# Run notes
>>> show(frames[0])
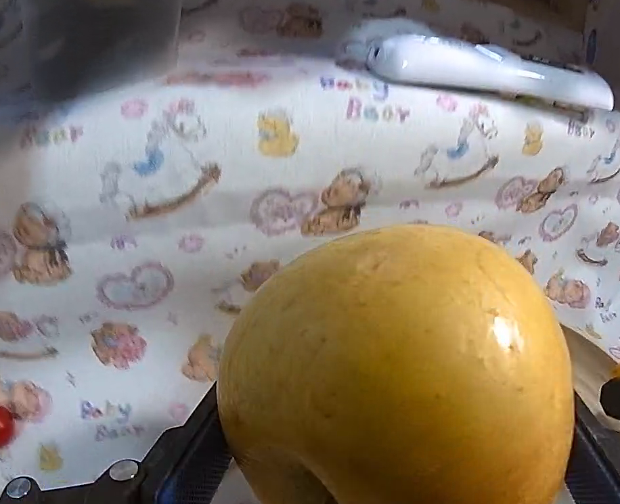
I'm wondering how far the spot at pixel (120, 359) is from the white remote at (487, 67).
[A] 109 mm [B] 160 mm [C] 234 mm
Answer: [C]
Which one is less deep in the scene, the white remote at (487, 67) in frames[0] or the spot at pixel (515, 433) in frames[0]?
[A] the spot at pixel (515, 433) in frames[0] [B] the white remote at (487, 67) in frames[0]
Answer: [A]
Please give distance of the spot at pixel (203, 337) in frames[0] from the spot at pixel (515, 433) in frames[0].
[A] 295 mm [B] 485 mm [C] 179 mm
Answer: [C]
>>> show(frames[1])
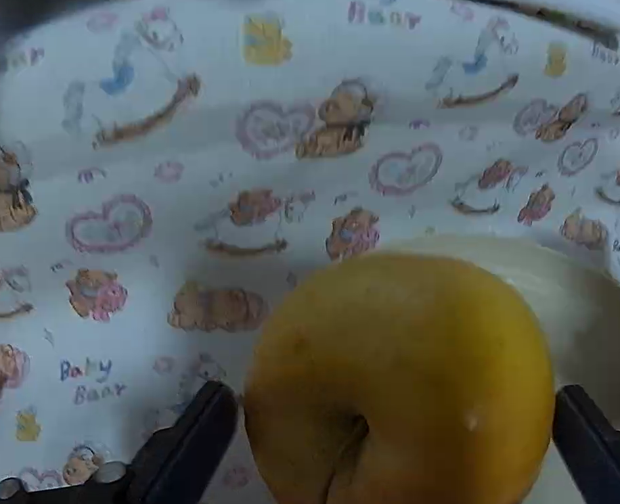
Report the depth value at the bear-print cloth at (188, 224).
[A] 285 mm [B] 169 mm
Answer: [B]
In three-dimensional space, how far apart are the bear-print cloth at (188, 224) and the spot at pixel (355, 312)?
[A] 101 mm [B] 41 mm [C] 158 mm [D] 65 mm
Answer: [A]
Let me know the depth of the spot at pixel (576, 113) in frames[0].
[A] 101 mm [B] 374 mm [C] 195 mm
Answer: [C]
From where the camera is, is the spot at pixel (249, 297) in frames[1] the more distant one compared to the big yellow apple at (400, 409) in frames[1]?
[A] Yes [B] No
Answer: [A]
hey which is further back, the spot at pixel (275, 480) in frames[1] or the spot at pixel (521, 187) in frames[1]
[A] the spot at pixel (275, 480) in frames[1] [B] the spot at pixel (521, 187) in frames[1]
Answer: [B]
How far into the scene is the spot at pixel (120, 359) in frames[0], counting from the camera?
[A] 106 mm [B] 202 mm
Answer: [B]
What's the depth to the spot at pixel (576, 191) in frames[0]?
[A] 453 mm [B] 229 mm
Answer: [B]
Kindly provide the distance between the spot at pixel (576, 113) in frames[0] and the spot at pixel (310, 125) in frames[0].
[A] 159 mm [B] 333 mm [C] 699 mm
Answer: [A]
